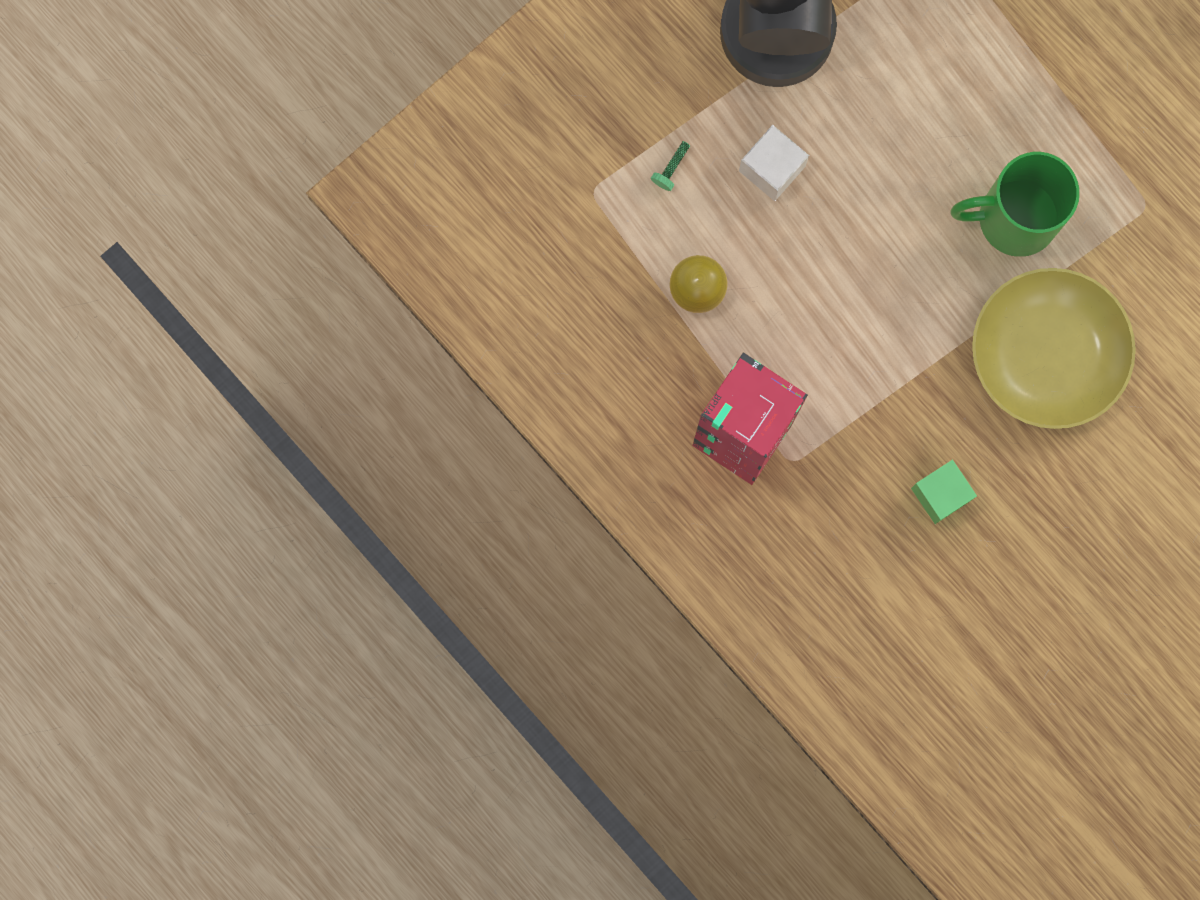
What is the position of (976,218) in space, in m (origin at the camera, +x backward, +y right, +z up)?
(-2.471, 0.369, 0.227)

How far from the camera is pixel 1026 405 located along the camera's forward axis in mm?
2463

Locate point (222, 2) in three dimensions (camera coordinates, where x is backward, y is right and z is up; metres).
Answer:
(-3.265, -0.489, 0.580)

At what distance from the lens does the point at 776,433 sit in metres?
2.26

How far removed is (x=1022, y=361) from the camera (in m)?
2.48

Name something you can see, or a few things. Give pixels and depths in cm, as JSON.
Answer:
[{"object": "bowl", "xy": [1053, 348], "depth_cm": 247.9}, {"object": "cube", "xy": [773, 163], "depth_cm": 246.0}]

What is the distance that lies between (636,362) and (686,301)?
0.275 ft

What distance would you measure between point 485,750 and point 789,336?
87.8cm

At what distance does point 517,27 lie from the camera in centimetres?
252.7

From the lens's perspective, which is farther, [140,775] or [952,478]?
[140,775]

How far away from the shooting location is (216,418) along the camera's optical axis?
319.2 centimetres

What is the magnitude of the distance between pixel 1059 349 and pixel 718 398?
0.41 meters

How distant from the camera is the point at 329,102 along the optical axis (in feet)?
10.65

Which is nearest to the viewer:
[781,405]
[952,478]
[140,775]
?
[781,405]

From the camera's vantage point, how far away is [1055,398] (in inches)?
97.29

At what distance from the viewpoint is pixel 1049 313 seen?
248.4cm

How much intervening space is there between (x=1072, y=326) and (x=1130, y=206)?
0.14 metres

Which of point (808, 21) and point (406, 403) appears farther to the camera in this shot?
point (406, 403)
